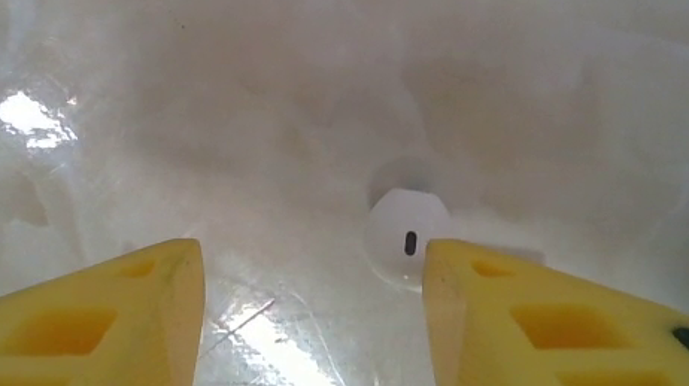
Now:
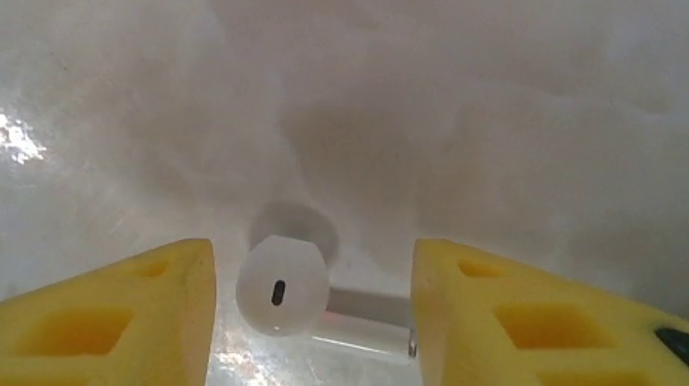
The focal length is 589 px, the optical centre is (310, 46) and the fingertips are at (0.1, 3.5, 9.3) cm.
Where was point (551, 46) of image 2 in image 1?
out of view
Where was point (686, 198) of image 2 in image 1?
out of view
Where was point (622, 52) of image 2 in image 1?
out of view
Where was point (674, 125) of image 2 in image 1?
out of view
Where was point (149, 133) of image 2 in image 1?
[268, 90]
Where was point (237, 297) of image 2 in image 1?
[367, 249]
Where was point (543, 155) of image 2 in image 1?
[669, 105]
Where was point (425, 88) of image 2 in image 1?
[550, 41]
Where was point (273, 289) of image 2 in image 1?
[405, 240]
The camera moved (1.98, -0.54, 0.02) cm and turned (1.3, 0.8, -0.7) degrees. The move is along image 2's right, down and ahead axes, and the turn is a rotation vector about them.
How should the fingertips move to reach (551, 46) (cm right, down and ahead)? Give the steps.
Same point in image 1: out of view, so can't triangulate
Depth by eye ≈ 9.7 cm
Right of the camera = (x − centre x) × depth / focal length = (551 − 310) × 9.7 / 589 = 4.0 cm
Down from the camera = (y − centre y) × depth / focal length = (46 − 46) × 9.7 / 589 = 0.0 cm
Offset = (right, down, depth) − fingertips = (4.0, 0.0, 9.7) − (0.1, 3.5, 9.3) = (3.9, -3.5, 0.4) cm
If I closed now, would that point be between the fingertips? no
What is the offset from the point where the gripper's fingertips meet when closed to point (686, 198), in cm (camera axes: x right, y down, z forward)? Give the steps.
Same point in image 1: out of view, so can't triangulate
Depth by eye ≈ 9.7 cm
Right of the camera = (x − centre x) × depth / focal length = (686 − 310) × 9.7 / 589 = 6.2 cm
Down from the camera = (y − centre y) × depth / focal length = (198 − 46) × 9.7 / 589 = 2.5 cm
Offset = (right, down, depth) − fingertips = (6.2, 2.5, 9.7) − (0.1, 3.5, 9.3) = (6.1, -1.0, 0.4) cm
If I closed now, would that point be between the fingertips? no
